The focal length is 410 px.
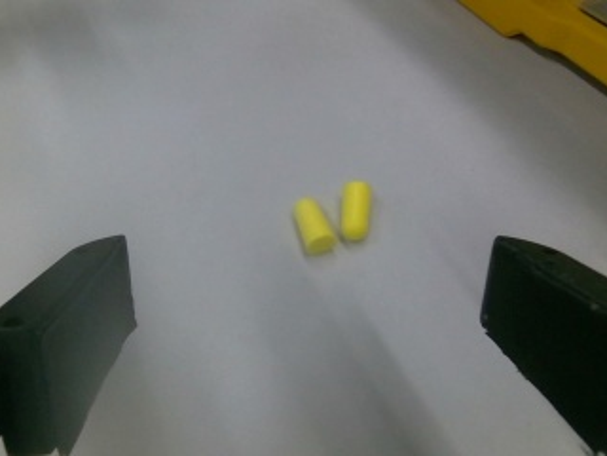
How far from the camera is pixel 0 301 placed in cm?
16.2

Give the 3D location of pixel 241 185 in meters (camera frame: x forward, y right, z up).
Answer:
(0.193, -0.029, 0.020)

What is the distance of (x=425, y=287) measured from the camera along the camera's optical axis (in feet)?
0.537

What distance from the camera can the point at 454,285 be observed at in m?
0.164

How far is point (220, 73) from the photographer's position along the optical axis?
9.41 inches

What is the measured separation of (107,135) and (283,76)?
0.103m

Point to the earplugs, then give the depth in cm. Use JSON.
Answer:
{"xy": [357, 211], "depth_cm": 17.1}

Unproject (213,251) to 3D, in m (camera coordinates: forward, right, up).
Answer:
(0.174, -0.039, -0.010)

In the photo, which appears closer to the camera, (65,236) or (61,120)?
(65,236)

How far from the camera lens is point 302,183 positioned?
19.3 cm

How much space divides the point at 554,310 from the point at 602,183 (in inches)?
5.60

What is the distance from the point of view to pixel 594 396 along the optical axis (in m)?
0.071

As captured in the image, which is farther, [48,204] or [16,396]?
[48,204]

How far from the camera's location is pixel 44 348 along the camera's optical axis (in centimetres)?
5.8

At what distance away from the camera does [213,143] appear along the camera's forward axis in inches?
8.19

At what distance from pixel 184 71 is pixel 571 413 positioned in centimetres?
24.0

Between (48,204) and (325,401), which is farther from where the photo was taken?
(48,204)

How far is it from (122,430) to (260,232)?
9.1 cm
